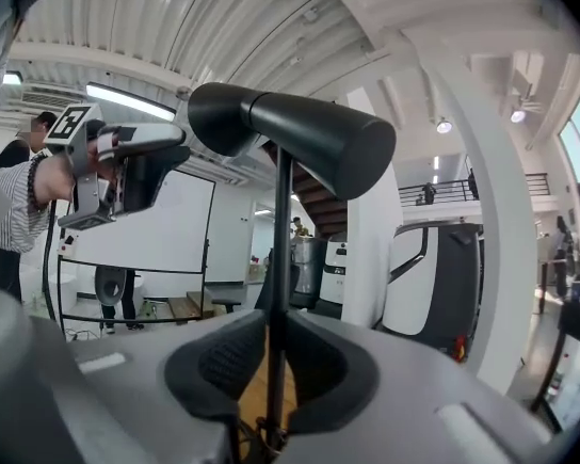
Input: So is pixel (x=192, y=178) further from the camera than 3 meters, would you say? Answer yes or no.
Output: No
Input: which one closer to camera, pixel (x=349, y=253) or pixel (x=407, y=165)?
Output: Pixel (x=349, y=253)
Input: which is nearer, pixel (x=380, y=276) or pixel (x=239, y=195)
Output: Pixel (x=380, y=276)
